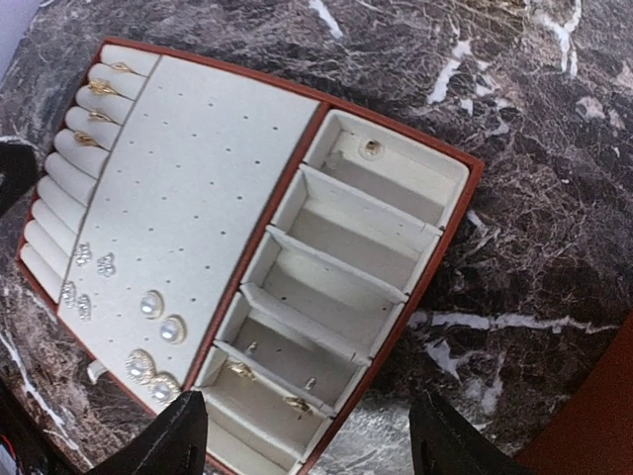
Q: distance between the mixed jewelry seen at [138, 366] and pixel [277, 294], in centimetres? 6.9 centimetres
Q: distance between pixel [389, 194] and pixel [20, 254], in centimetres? 22.3 centimetres
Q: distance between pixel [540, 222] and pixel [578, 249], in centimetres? 2.2 centimetres
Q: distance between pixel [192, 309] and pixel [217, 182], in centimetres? 5.0 centimetres
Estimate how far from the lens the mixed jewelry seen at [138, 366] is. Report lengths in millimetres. 127 millimetres
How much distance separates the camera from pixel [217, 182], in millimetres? 125 millimetres
